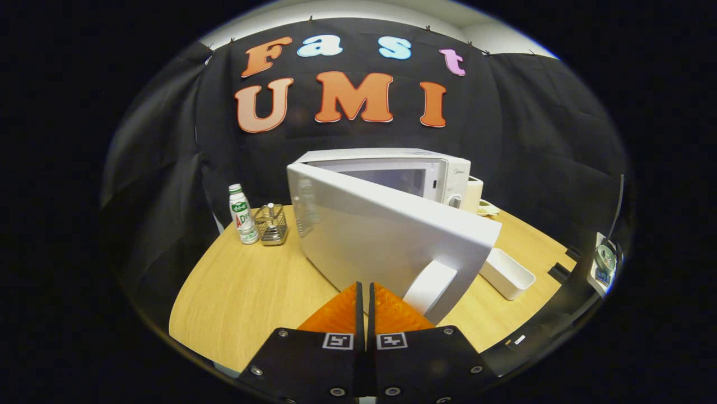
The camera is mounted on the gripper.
Operator: Find the depth of the white door handle seen at (x=430, y=287). In cm, please.
Robot: 10.9
Operator: If you stretched a string from the green label seen at (x=242, y=214) straight to the spot at pixel (x=283, y=283), how long would it be? In cm, please.
Robot: 25.8
Operator: Find out if the green label seen at (x=242, y=214) is farther than 100 cm from the camera
Robot: No.
Operator: Which of the spot at pixel (x=280, y=82) and the white microwave seen at (x=392, y=168) is at the front, depth-wise?
Robot: white microwave seen at (x=392, y=168)
Operator: Which has more distance from the camera: the spot at pixel (x=414, y=200) or the wooden table seen at (x=246, y=292)?
Robot: wooden table seen at (x=246, y=292)
Operator: What distance separates the spot at pixel (x=397, y=341) from the camera? In cm, please.
Robot: 6.3
